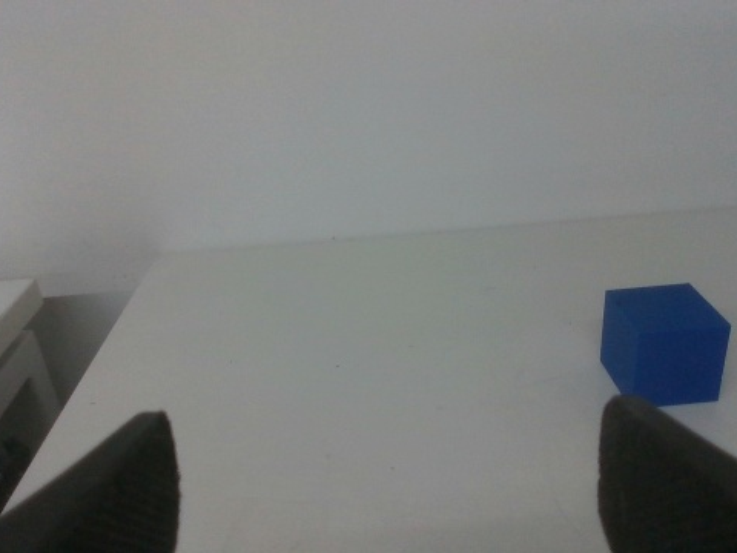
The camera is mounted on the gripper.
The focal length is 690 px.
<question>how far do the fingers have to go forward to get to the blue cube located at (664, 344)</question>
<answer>Approx. 0.236 meters.</answer>
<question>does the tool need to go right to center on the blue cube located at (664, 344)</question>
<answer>Yes.</answer>
